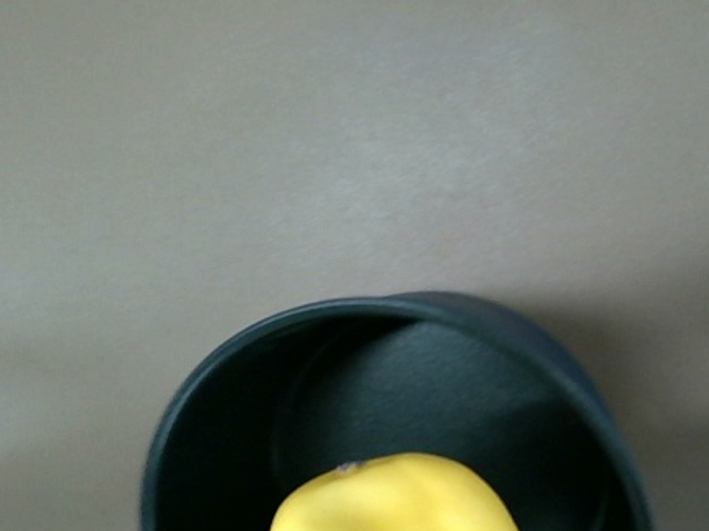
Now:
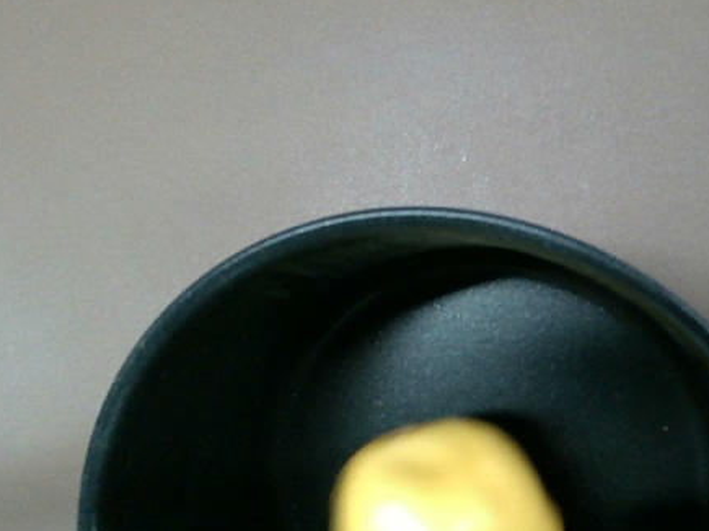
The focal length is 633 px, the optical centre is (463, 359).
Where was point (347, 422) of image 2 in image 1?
[330, 429]
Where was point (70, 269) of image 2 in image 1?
[98, 319]
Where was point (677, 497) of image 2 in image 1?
[583, 472]
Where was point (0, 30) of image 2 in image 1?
[27, 130]
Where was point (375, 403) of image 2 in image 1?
[351, 413]
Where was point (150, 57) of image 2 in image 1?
[151, 148]
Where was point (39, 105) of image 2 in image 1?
[63, 189]
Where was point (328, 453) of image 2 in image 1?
[317, 454]
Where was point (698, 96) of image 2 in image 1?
[579, 168]
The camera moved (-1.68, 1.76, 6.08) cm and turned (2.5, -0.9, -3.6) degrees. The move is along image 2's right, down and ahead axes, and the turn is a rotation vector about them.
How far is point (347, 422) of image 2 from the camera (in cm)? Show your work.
Match in image 1: (330, 429)
Lens distortion: small
With the camera's turn undone = (330, 429) rotated by (-2.5, 0.9, 3.6) degrees = (335, 449)
Disparity in y = 449 − 422 = 27 px
Pixels from centre = 449 − 359 = 90 px
Depth = (focal length × move down − pixels from centre × move ahead) / disparity = (633 × 1.76 − 90 × 6.08) / 27 = (1114.08 − 547.2) / 27 = 566.88 / 27 = 21.0 cm
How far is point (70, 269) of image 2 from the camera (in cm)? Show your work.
Match in image 1: (98, 319)
Lens distortion: small
With the camera's turn undone = (98, 319) rotated by (-2.5, 0.9, 3.6) degrees = (114, 325)
Disparity in y = 325 − 269 = 56 px
Pixels from centre = 325 − 359 = -34 px
Depth = (focal length × move down − pixels from centre × move ahead) / disparity = (633 × 1.76 − (-34) × 6.08) / 56 = (1114.08 − (-206.72)) / 56 = 1320.8 / 56 = 23.6 cm
